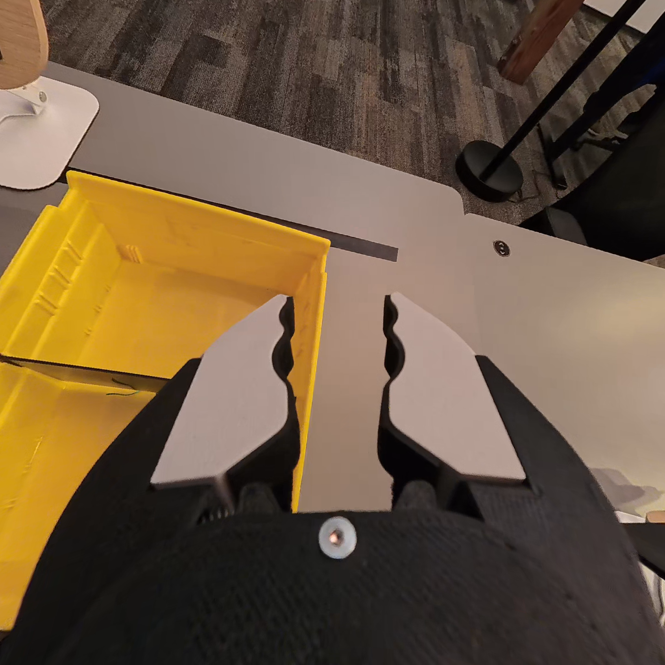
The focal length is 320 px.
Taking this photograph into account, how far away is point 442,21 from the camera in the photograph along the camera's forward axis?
223.3 cm

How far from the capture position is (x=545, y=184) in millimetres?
1824

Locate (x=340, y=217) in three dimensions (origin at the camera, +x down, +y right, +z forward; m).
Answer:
(-0.163, 0.011, 0.437)

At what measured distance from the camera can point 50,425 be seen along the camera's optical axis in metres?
0.277

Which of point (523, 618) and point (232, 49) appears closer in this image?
point (523, 618)

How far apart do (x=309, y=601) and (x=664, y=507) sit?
665 mm

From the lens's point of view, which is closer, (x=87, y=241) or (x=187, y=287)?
(x=87, y=241)

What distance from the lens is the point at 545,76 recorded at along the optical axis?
2.355 meters

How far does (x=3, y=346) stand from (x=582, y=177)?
274.5 centimetres

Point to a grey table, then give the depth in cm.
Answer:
[537,327], 50.7 cm

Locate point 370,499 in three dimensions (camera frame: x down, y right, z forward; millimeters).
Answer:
(166, 39, 326)

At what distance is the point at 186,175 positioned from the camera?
39.3 centimetres

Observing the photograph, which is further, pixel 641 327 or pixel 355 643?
pixel 641 327

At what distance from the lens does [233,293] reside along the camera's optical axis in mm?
355

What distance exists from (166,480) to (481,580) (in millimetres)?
57

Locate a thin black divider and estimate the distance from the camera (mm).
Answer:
(67,370), 235 mm

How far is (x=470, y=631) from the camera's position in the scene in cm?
4.3

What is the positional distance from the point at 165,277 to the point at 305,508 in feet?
0.894

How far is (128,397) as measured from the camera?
0.298 m
